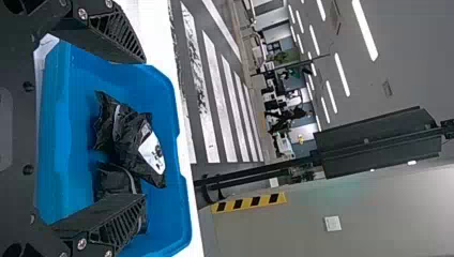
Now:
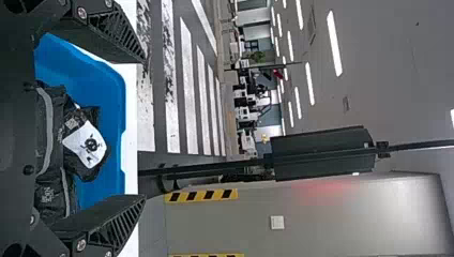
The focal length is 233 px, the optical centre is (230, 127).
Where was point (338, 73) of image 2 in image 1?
[374, 57]
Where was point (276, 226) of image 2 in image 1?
[332, 228]
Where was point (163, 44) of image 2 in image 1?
[190, 58]
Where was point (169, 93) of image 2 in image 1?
[202, 105]
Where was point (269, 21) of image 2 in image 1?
[288, 20]
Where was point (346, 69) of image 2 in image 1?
[381, 51]
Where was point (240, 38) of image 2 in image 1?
[261, 41]
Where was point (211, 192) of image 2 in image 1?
[257, 198]
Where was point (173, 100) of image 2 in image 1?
[207, 110]
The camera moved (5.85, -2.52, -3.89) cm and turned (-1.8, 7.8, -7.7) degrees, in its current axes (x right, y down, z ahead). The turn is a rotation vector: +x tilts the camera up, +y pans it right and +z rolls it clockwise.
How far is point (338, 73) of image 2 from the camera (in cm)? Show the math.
In image 1: (374, 57)
Lens distortion: small
Without the rotation = (374, 57) rotated by (1.8, -7.8, 7.7) degrees = (342, 71)
Parallax in x = 342 - 338 = 4 px, too small to triangulate
Estimated depth ≈ 436.9 cm
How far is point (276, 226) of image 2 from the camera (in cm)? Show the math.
In image 1: (332, 228)
Lens distortion: small
Without the rotation = (332, 228) rotated by (1.8, -7.8, 7.7) degrees = (282, 225)
Parallax in x = 282 - 276 = 6 px, too small to triangulate
Estimated depth ≈ 229.8 cm
